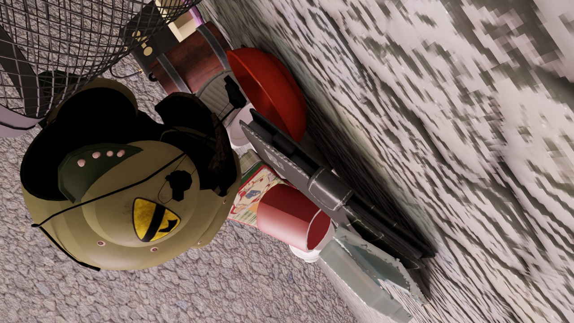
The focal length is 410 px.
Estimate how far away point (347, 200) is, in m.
0.415
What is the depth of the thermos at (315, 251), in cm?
89.7
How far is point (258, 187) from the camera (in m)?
0.698
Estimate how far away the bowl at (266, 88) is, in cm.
43.3
